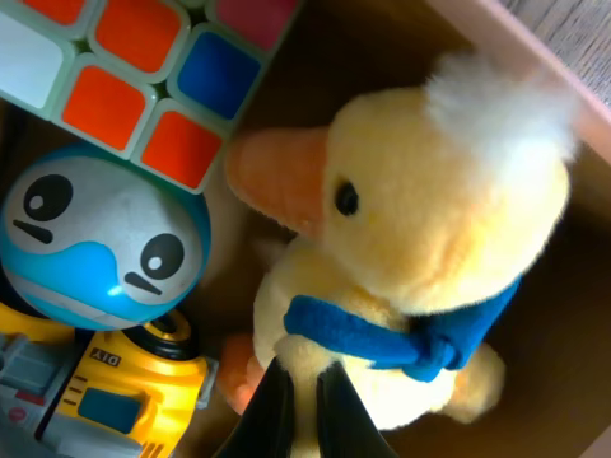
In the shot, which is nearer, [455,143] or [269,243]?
[455,143]

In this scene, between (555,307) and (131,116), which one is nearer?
(131,116)

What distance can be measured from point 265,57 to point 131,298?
0.07 metres

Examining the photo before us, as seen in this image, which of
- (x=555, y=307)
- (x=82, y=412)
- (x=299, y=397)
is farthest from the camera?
(x=555, y=307)

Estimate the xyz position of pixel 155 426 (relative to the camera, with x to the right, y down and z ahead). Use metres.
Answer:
(-0.048, 0.064, 0.133)

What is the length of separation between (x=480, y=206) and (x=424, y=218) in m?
0.01

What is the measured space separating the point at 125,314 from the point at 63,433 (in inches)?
1.36

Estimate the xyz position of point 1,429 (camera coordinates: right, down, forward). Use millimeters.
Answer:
(-76, 50, 103)

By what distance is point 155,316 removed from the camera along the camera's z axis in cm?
12.0

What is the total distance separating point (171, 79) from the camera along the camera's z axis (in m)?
0.10

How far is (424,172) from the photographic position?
83 millimetres

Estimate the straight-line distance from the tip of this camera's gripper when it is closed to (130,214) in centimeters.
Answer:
6.0

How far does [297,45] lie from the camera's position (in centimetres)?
14.7

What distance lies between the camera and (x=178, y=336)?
153 mm

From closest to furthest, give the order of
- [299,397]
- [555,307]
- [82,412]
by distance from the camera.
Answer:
[299,397] → [82,412] → [555,307]

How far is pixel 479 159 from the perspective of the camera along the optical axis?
81mm

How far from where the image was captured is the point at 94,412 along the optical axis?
0.12 meters

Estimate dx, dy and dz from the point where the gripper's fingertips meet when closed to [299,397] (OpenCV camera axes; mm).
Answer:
(-1, -3, -18)

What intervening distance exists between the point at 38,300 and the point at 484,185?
11.4cm

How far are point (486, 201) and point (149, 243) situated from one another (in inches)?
3.22

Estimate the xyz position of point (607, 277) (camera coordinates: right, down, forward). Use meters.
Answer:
(0.097, 0.016, 0.130)

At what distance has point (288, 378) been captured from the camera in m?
0.08

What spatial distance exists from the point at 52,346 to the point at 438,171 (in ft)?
0.42

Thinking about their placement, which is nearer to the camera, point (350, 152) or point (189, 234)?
point (350, 152)

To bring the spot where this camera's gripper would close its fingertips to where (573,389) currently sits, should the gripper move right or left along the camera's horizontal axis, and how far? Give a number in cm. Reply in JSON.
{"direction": "right", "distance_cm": 8.1}

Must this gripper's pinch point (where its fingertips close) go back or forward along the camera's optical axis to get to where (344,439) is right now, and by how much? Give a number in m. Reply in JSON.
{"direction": "back", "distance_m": 0.037}

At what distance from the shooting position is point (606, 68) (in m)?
0.17
